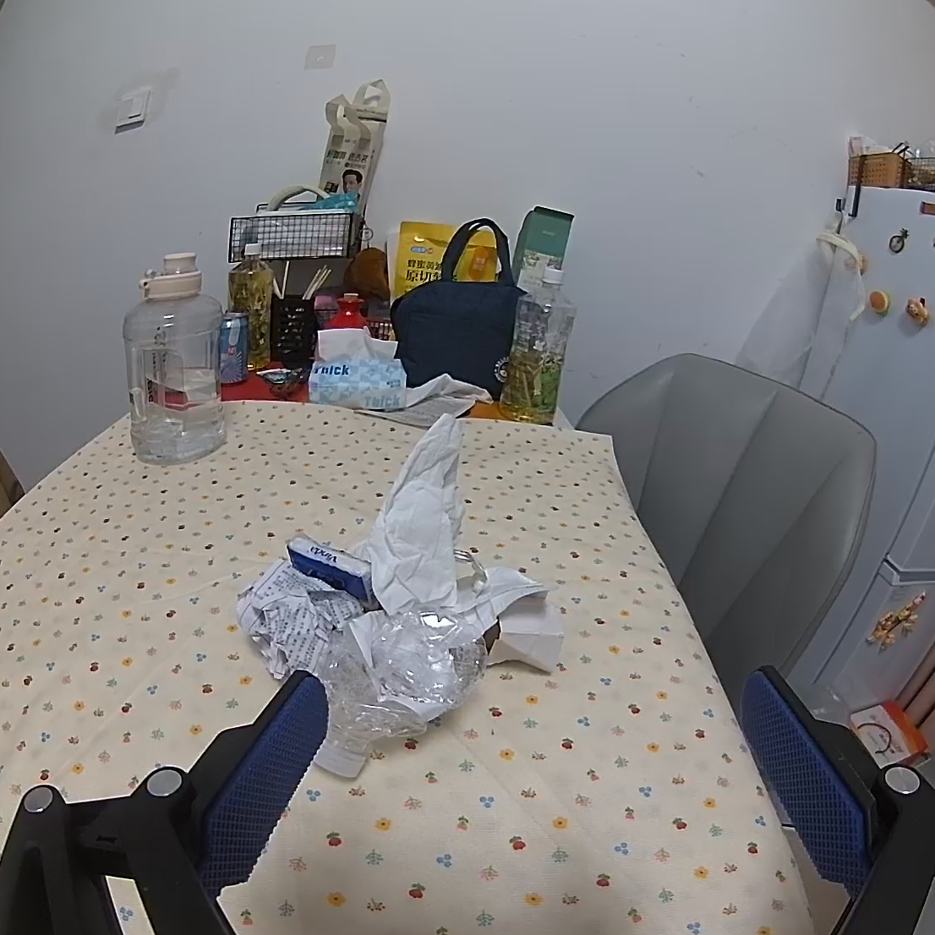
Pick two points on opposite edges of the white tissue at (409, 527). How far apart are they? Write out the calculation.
Physical size: about 10.1 cm
Endpoints: (402, 612), (417, 441)
Size in the image = sqrt((417 - 402)^2 + (612 - 441)^2) = 172 px
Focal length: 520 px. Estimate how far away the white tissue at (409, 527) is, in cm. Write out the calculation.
Depth = focal length * physical size / size in the image = 520 * 10.1 / 172 = 30.5 cm
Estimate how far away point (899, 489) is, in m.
0.917
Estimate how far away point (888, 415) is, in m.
0.941
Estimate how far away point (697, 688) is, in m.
0.338
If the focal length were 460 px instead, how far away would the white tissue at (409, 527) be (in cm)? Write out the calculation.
Depth = focal length * physical size / size in the image = 460 * 10.1 / 172 = 27.0 cm
